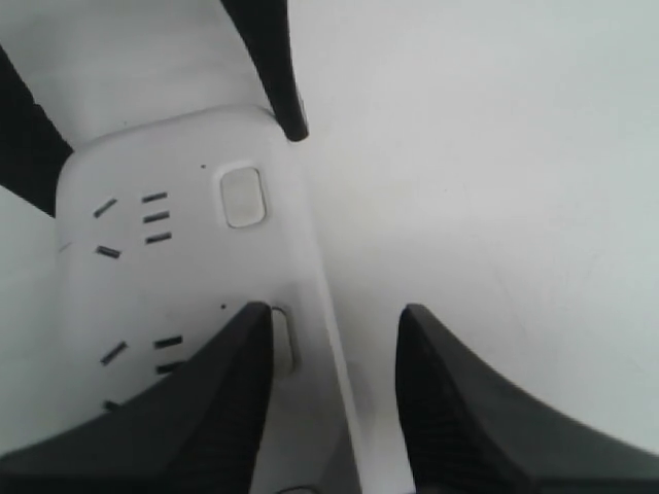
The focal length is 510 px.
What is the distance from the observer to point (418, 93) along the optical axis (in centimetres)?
16.9

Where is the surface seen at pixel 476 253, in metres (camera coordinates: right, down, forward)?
(0.044, 0.009, 0.151)

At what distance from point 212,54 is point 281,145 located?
0.220 feet

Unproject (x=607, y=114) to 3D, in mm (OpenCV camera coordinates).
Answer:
(86, -34, 158)

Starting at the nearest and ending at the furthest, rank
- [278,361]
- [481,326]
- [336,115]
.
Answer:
1. [278,361]
2. [481,326]
3. [336,115]

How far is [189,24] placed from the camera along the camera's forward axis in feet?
0.632

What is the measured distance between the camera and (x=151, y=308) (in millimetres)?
131

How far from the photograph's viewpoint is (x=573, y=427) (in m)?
0.072

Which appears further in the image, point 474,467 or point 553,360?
point 553,360

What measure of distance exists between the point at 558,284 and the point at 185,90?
0.462 feet

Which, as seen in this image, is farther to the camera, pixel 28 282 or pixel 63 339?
pixel 28 282

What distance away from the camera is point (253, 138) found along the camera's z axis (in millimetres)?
143

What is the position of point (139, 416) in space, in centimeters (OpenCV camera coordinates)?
(-2.7, 2.8, 7.3)

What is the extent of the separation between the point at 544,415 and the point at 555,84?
4.80 inches

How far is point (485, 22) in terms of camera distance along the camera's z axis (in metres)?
0.175

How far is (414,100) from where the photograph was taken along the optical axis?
0.169 metres

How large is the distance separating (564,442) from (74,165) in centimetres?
14.0

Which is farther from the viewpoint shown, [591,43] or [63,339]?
[591,43]

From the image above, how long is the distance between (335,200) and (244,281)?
45mm

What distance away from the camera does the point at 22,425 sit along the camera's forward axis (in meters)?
0.154

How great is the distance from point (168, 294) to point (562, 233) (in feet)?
0.367

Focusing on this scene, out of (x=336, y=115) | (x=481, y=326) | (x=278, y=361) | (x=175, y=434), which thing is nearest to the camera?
(x=175, y=434)

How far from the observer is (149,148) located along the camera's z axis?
0.479 feet
